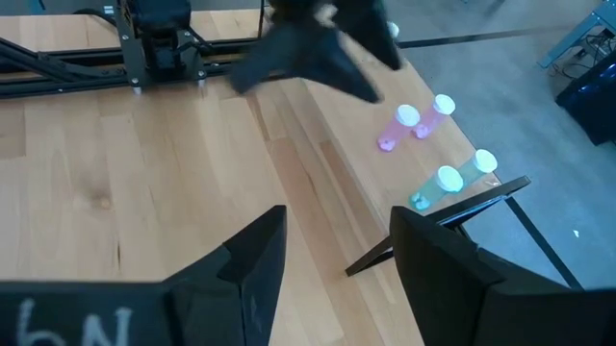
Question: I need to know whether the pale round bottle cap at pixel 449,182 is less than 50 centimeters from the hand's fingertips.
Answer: yes

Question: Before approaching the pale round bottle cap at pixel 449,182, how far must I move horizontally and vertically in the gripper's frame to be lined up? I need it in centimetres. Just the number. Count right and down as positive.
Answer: [13, 7]

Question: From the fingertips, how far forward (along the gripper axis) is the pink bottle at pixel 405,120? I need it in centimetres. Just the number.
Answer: 25

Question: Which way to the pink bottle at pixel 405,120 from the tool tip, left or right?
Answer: right

